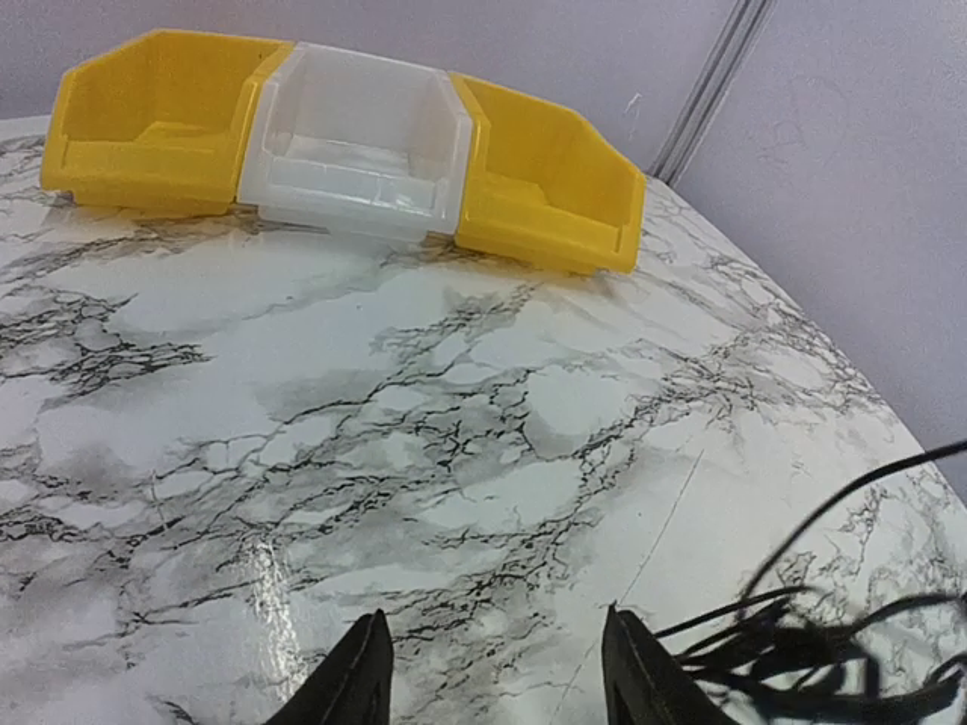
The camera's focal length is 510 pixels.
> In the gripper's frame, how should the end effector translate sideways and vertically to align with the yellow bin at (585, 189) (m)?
0.067 metres right, 0.061 metres up.
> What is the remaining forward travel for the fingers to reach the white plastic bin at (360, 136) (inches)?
14.2 inches.
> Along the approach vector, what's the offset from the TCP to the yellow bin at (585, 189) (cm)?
32.1 centimetres.
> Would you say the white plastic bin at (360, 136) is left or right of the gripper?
Left.
